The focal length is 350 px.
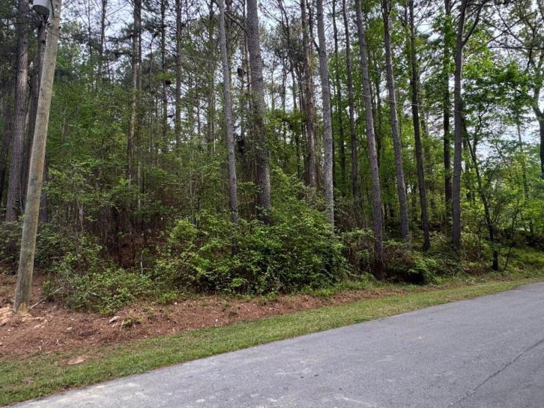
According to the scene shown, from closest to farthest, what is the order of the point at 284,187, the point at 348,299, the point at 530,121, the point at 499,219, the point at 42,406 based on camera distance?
the point at 42,406, the point at 348,299, the point at 284,187, the point at 499,219, the point at 530,121

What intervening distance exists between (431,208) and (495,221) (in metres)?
4.61

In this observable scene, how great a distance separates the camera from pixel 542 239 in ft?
51.9

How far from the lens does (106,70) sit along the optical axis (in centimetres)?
1356

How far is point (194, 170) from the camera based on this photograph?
28.9ft

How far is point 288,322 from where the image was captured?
5.62 m

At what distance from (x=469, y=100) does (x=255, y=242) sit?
10110 mm

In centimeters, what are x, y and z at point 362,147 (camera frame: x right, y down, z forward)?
(448, -289, 1666)

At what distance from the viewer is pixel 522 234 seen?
14773 millimetres

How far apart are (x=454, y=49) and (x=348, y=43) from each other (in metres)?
3.99

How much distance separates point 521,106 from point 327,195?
8.81 m

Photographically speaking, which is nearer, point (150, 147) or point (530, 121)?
point (150, 147)

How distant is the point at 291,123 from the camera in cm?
1582

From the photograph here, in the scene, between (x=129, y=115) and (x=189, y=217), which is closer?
(x=189, y=217)

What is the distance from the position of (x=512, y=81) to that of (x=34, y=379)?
14745mm

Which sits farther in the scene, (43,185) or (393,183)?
(393,183)

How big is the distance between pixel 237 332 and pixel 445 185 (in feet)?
42.5

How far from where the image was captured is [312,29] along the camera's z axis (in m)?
14.1

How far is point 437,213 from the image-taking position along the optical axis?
16.2 meters

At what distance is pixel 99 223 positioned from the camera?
366 inches

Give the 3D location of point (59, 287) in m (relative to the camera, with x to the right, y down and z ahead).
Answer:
(-3.53, 1.33, 6.16)

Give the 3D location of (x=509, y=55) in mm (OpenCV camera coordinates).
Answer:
(12372, -7743, 16684)

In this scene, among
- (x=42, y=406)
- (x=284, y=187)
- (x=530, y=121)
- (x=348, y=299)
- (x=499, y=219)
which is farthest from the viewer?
(x=530, y=121)
